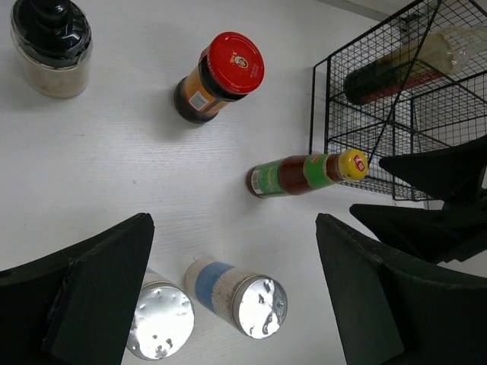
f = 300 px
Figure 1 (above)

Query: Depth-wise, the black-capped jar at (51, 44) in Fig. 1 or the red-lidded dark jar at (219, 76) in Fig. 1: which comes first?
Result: black-capped jar
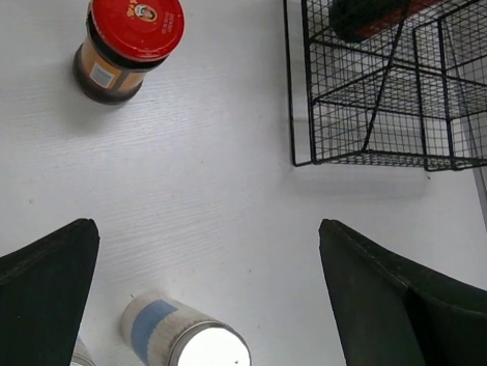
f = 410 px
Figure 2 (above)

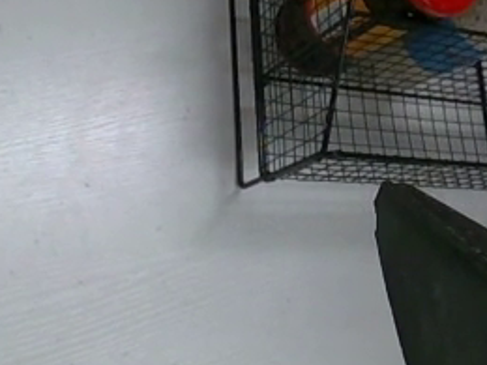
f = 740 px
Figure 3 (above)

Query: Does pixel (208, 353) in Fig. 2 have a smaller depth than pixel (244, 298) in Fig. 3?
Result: Yes
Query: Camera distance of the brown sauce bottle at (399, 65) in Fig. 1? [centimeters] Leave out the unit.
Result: 43.5
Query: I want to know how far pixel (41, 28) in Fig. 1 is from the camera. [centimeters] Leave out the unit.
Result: 23.8
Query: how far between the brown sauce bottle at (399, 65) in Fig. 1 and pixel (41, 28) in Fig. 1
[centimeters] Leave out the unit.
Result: 44.2
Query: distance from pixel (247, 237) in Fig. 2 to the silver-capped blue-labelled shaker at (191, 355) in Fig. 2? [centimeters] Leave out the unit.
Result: 20.5
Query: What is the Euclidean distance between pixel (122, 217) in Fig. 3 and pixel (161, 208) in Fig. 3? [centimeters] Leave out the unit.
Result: 2.9
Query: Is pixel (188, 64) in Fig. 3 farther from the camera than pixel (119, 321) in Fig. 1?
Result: Yes
